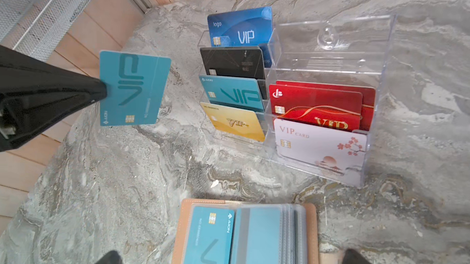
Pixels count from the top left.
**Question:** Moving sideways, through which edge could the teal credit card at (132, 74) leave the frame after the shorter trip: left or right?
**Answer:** left

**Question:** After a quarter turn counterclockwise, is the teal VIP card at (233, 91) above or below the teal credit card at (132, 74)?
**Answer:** above

